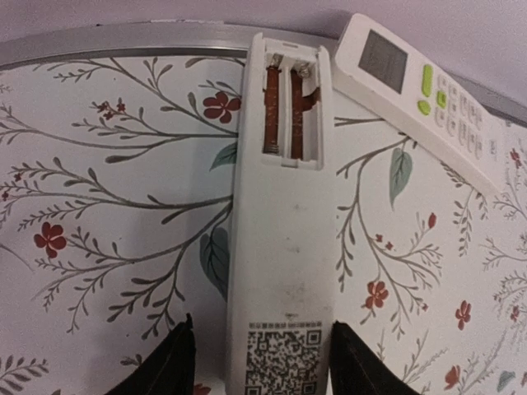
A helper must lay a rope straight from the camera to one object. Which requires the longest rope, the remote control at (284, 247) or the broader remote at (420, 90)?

the broader remote

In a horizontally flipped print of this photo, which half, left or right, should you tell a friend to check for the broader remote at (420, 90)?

left

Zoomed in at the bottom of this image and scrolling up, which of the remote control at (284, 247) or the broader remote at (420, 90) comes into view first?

the remote control

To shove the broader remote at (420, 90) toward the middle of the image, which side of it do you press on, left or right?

right

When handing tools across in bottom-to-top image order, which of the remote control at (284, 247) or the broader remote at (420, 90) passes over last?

the broader remote

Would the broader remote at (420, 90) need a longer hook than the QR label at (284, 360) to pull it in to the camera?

yes

